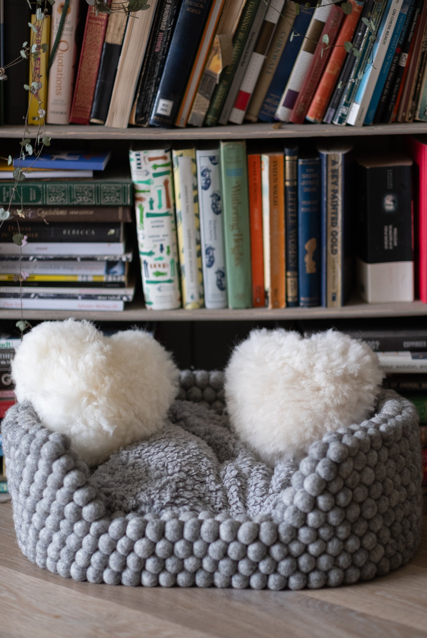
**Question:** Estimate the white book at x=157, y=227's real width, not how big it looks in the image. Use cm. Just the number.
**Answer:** 5.0

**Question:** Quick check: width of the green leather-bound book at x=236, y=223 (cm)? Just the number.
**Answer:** 3.1

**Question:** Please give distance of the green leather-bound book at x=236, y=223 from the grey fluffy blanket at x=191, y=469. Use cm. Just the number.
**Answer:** 31.9

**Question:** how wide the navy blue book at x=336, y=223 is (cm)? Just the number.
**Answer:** 4.0

